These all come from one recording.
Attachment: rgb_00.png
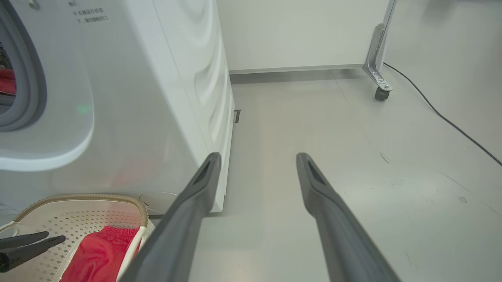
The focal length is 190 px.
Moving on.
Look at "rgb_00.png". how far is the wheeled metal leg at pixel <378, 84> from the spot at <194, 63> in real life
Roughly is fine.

It comes to 737 millimeters.

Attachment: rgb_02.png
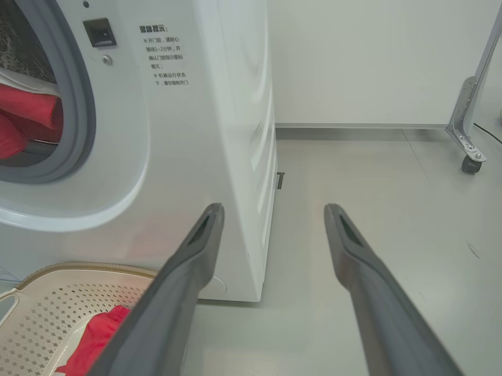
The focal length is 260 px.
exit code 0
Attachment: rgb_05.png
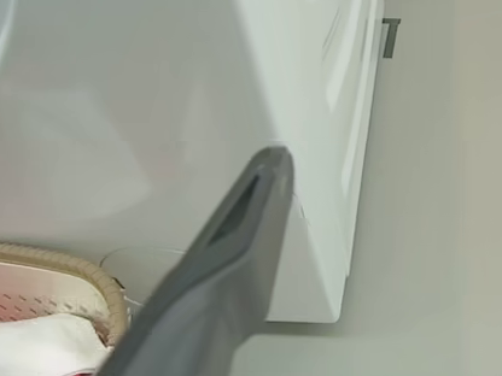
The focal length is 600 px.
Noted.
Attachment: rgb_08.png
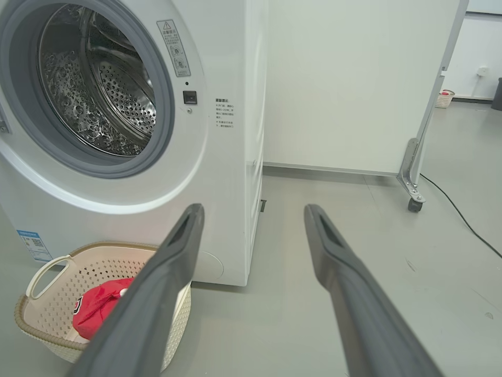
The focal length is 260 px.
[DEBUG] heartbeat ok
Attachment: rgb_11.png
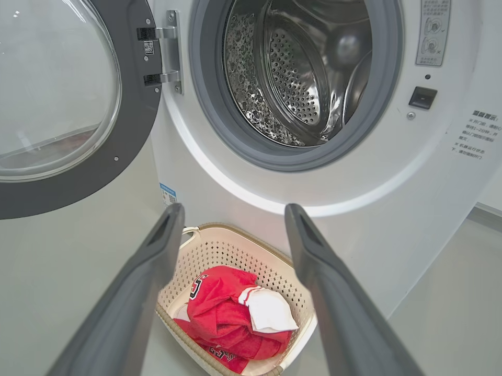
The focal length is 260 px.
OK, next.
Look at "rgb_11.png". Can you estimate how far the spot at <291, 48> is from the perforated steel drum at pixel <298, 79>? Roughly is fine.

Straight line: 83 millimeters.

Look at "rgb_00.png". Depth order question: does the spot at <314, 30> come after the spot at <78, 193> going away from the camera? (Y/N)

Y

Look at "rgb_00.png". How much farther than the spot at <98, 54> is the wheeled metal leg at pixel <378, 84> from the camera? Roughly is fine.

Estimated 552 millimeters.

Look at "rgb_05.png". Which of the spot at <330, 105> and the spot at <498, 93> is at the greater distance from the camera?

It's the spot at <498, 93>.

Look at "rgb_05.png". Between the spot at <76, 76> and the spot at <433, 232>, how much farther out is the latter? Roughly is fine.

240 millimeters, approximately.

